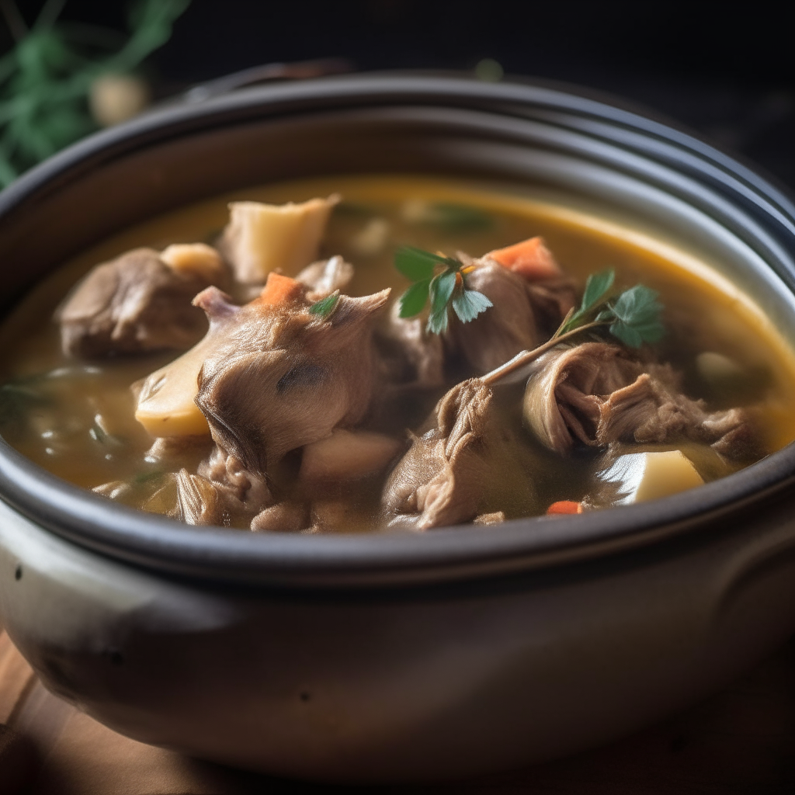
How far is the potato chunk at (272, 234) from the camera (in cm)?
48.3
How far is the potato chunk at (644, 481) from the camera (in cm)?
39.8
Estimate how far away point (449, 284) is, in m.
0.426
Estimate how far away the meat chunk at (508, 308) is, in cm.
43.3
